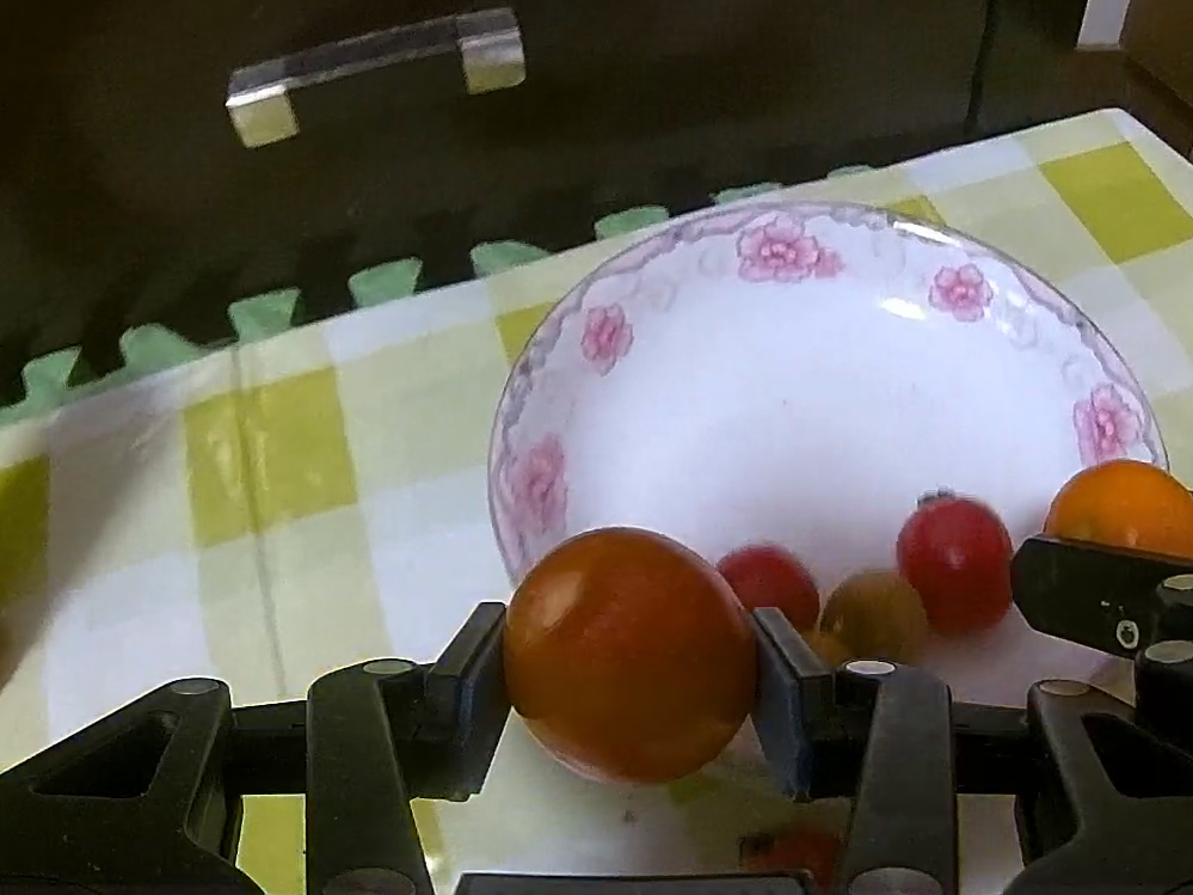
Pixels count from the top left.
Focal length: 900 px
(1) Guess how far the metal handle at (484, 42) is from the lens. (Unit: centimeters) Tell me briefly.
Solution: From where the picture was taken, the metal handle at (484, 42) is about 24.5 cm away.
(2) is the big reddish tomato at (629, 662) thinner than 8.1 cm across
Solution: yes
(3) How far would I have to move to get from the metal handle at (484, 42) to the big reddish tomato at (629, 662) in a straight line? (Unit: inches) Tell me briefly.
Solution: From the metal handle at (484, 42) to the big reddish tomato at (629, 662) it is 7.6 in.
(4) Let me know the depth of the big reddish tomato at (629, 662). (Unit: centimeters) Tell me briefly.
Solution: The range from the camera to the big reddish tomato at (629, 662) is 12.5 cm.
